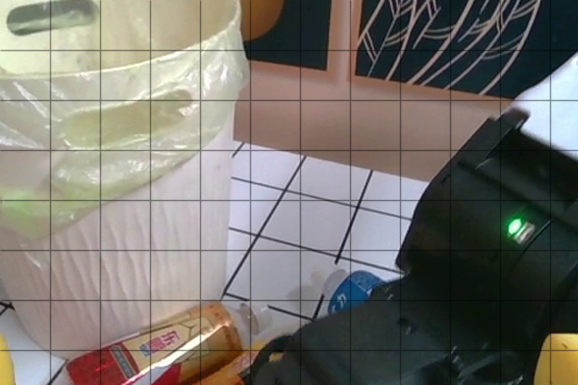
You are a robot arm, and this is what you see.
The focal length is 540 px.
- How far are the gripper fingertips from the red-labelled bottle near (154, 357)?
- ~0.367 m
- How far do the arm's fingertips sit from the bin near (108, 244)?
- ~0.337 m
